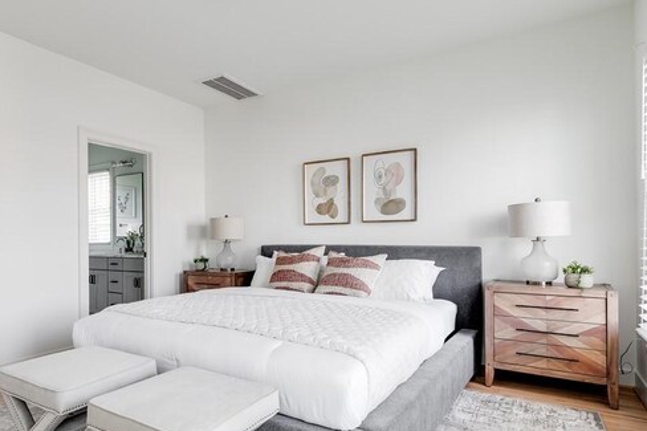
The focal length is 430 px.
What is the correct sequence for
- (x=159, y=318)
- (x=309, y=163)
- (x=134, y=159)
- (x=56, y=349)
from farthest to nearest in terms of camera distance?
1. (x=134, y=159)
2. (x=309, y=163)
3. (x=56, y=349)
4. (x=159, y=318)

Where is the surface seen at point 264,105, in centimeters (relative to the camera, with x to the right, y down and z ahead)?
(-66, -121, 472)

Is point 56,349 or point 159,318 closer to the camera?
point 159,318

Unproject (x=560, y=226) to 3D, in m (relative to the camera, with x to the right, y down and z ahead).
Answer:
(1.55, 0.07, 2.98)

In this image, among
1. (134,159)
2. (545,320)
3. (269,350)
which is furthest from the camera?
(134,159)

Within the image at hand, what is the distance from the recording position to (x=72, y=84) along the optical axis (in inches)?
143

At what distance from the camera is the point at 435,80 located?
3.83m

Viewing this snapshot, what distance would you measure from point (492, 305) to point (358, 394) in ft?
5.92

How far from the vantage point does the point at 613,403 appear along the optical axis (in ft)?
9.06

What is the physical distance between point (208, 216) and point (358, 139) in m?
2.08

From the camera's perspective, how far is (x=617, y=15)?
3214mm

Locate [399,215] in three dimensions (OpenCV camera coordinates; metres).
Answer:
(0.67, 0.00, 3.94)

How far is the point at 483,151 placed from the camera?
362cm

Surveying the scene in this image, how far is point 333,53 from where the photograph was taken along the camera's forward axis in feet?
12.3

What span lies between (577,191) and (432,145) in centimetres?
113

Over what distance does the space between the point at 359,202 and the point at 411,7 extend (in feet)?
5.65

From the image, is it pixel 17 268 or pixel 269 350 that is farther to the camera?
pixel 17 268

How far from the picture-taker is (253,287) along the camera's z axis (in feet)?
12.7

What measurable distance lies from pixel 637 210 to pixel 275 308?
2.52 meters

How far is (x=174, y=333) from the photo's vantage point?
2.14 meters

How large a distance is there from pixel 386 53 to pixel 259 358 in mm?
2926

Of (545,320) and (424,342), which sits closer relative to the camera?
(424,342)

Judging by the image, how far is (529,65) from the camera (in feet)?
11.4
